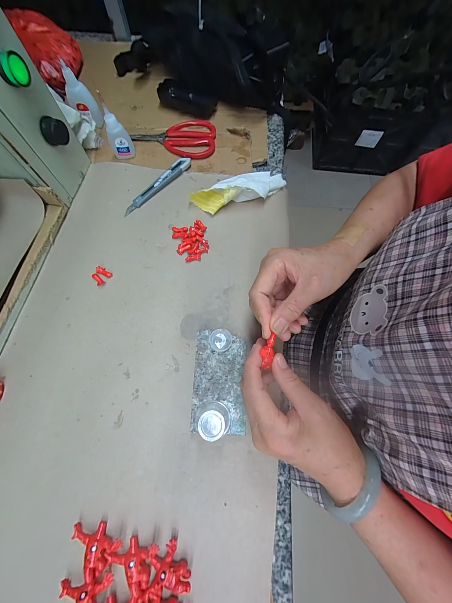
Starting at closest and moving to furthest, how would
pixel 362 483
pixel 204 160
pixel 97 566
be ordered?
1. pixel 362 483
2. pixel 97 566
3. pixel 204 160

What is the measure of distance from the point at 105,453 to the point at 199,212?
334mm

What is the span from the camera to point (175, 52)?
44.6 cm

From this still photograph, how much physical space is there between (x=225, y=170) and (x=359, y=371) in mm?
359

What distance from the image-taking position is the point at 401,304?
0.638 ft

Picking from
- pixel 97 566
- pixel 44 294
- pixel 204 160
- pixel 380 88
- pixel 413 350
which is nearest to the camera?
pixel 413 350

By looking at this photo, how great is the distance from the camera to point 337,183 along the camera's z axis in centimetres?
138.9

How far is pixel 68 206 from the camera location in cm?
36.2

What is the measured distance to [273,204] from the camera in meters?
0.37

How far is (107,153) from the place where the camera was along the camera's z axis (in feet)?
1.31

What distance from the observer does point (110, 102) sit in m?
0.45

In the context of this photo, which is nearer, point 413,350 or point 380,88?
point 413,350

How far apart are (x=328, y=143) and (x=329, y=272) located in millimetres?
1420

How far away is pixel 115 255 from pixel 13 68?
213 millimetres

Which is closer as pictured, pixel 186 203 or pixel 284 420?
pixel 284 420

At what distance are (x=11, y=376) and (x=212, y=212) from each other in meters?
0.34

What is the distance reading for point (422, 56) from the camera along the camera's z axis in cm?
107.7

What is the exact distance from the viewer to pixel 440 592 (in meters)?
0.17

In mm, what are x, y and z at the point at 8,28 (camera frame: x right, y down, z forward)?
(-228, -287, 241)

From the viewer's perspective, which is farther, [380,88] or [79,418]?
[380,88]

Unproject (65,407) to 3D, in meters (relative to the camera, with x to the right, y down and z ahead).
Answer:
(-0.187, 0.124, 0.268)

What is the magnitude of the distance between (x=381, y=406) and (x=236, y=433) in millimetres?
140

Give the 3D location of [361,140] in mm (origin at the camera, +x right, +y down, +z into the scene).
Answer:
(733, -871, 1241)
